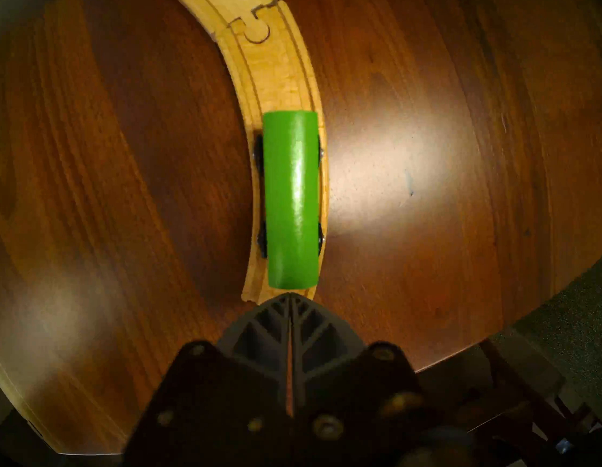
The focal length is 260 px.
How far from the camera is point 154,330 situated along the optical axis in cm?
15.9

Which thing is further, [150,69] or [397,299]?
[397,299]

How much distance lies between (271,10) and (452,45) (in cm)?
10.6

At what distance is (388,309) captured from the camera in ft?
0.55

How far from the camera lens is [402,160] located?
0.484ft

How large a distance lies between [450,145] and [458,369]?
1.35 meters

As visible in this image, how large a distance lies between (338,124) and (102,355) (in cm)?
21.8

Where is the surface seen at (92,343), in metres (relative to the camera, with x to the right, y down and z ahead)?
(-0.145, 0.078, 0.158)

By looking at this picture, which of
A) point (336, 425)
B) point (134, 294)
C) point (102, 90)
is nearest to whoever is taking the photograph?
point (336, 425)

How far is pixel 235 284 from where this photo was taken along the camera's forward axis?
0.16 meters

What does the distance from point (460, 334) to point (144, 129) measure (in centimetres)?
24.5

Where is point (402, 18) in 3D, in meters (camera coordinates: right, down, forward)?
(0.059, -0.122, 0.129)

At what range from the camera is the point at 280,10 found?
115 millimetres

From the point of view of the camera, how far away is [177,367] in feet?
0.22

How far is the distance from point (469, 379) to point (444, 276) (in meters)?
1.37

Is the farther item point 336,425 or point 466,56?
point 466,56

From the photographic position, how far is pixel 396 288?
16.6 centimetres

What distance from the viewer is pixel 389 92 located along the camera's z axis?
5.44 inches

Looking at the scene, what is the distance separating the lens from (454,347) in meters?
0.18

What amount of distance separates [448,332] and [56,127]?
287 millimetres

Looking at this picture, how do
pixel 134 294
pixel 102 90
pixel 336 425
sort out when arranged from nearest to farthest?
pixel 336 425 < pixel 102 90 < pixel 134 294

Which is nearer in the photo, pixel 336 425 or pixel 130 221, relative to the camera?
pixel 336 425

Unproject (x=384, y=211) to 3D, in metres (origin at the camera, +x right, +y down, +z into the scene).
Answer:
(0.049, -0.013, 0.153)
